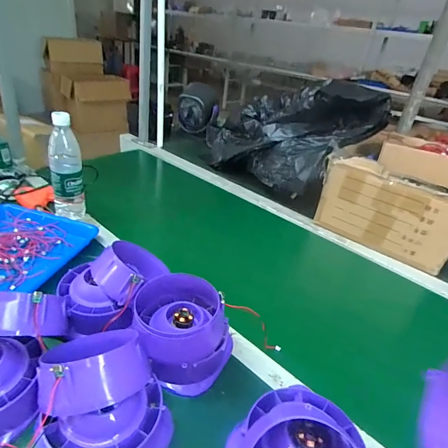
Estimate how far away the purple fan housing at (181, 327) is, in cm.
48.2
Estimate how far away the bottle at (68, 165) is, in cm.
72.1
